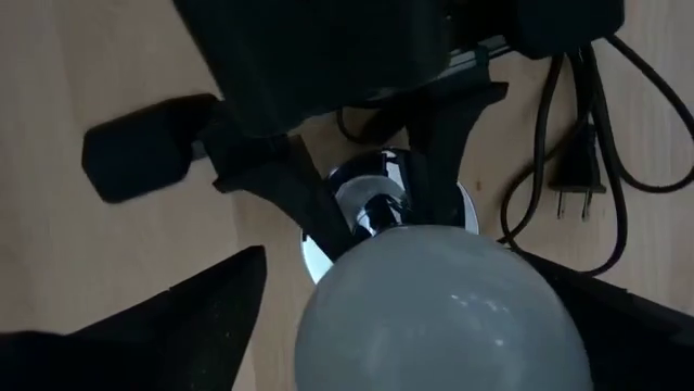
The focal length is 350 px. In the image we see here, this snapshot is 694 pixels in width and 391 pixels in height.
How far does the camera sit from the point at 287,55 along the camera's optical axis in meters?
0.068

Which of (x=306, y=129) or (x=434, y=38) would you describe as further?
(x=306, y=129)

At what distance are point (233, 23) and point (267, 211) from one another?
0.508 feet

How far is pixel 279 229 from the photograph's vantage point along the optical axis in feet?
0.695

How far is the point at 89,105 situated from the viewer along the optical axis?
0.202 meters

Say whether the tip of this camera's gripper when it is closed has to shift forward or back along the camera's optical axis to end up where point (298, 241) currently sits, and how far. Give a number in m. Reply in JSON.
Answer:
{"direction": "forward", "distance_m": 0.104}

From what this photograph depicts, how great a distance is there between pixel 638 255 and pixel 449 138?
173 mm

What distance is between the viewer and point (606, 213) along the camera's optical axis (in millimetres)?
211

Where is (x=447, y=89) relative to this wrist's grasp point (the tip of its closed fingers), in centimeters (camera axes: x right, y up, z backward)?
(2.4, 5.6, -1.4)

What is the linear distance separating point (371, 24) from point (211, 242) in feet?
0.587

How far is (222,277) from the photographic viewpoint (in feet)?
0.266

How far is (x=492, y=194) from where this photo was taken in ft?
0.689

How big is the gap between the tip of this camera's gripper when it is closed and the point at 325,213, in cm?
3.9

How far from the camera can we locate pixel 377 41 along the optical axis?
6.8 centimetres

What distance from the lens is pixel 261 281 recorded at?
10.3 centimetres

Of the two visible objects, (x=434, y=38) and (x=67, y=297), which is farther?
(x=67, y=297)

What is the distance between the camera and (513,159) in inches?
8.18

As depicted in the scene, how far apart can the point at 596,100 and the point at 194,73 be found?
23.3cm

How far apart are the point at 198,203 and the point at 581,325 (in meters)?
0.195

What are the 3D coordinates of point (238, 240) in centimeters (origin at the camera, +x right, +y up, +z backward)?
(-6.6, -2.6, -21.2)

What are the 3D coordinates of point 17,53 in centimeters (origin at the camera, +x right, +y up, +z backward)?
(-18.9, 8.2, -20.0)

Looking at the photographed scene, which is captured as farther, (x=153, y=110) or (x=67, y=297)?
(x=67, y=297)

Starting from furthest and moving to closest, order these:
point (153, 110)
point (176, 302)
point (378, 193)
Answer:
point (378, 193), point (153, 110), point (176, 302)

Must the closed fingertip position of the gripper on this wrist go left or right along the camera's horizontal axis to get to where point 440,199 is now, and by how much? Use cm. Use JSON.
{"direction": "right", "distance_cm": 2.8}

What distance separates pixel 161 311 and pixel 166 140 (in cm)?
7.2

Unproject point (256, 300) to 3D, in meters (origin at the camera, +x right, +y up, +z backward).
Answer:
(-0.025, -0.029, -0.097)

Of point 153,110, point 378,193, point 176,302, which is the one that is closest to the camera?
point 176,302
